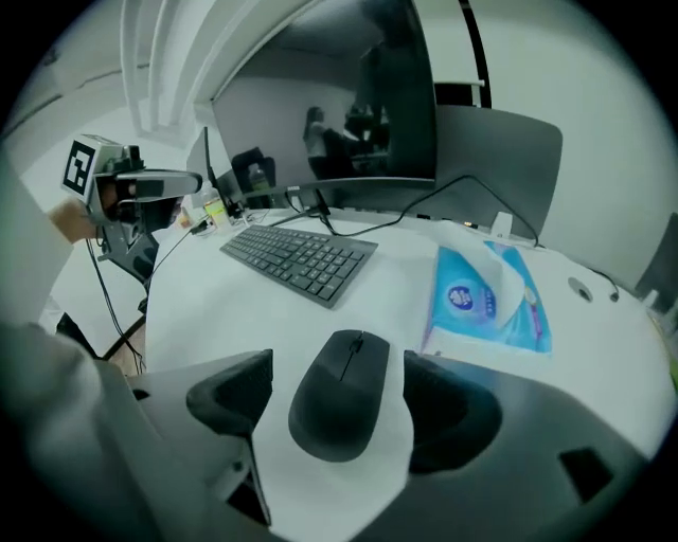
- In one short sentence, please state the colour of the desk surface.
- The desk surface is white.
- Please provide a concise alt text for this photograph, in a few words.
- Wide-angle gripper view of a computer desk
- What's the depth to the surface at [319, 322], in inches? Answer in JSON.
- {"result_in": 7.0}
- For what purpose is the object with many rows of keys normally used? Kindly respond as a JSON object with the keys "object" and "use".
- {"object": "keyboard", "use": "typing text and entering commands into a computer"}
